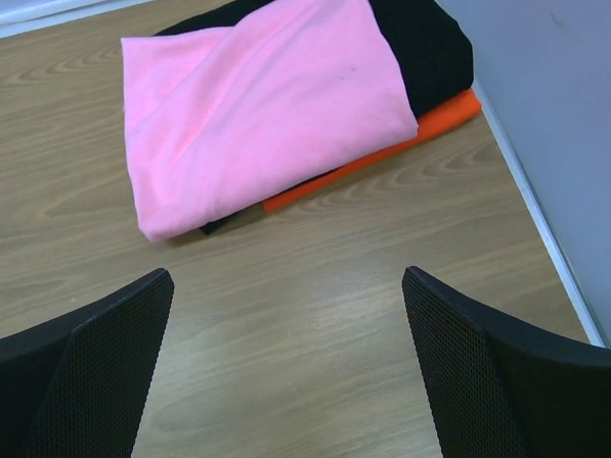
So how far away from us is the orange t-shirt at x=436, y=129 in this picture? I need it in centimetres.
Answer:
38.2 centimetres
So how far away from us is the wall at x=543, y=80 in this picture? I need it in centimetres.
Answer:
36.1 centimetres
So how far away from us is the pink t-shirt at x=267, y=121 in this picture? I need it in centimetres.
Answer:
33.3 centimetres
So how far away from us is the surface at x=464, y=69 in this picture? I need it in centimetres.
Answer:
36.3 centimetres
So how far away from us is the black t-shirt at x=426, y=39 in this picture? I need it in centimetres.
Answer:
37.5 centimetres
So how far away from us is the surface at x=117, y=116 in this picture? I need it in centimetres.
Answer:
41.6 centimetres
